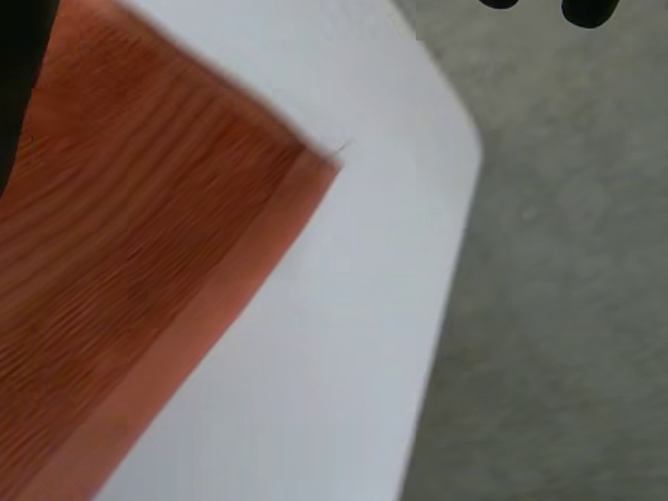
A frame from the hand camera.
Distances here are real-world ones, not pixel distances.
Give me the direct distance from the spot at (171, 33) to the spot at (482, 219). 0.489 meters.
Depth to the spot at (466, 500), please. 1.004 meters.
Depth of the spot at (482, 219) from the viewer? 0.699 meters.
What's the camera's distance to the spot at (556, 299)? 0.728 meters.
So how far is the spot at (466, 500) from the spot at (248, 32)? 0.891 meters.
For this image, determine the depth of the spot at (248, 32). 0.345 meters.
